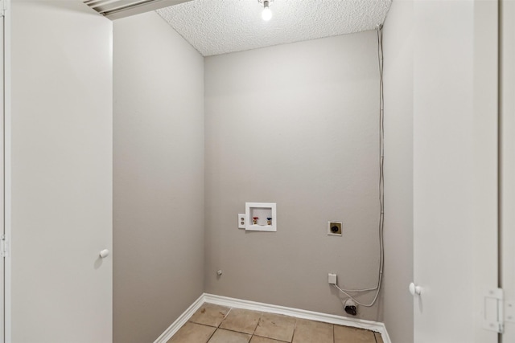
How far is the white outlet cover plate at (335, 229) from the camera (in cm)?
198.7
